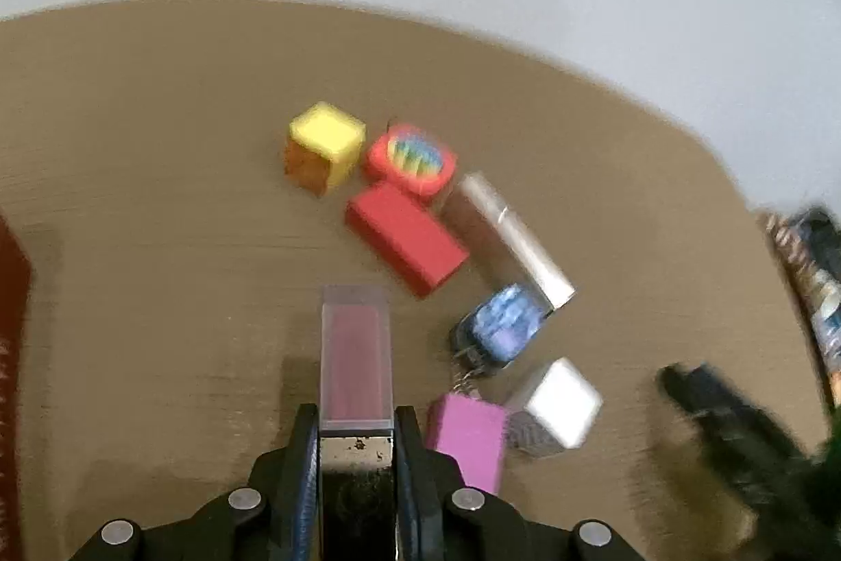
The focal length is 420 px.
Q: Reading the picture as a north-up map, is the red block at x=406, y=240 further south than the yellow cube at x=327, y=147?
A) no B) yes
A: B)
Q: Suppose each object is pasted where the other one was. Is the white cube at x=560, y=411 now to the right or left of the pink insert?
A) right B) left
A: B)
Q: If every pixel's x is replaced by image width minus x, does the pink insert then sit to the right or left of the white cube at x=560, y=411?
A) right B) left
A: A)
